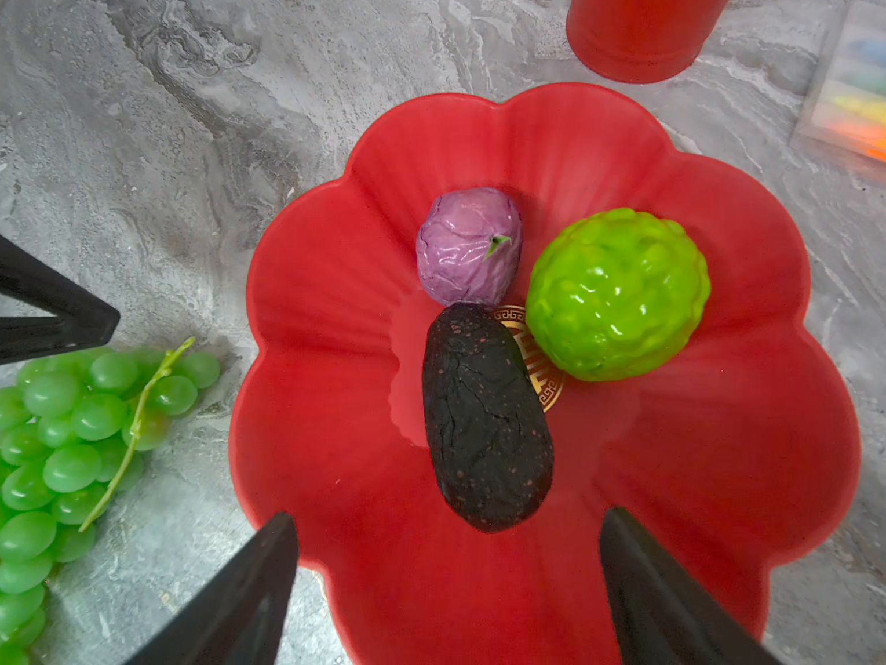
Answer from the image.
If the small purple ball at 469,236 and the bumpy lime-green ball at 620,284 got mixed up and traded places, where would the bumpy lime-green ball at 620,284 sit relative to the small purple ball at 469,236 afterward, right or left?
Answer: Left.
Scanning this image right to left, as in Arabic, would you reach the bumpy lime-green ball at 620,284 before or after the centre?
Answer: Before.
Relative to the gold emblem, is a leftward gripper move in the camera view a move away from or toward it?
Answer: Away from.
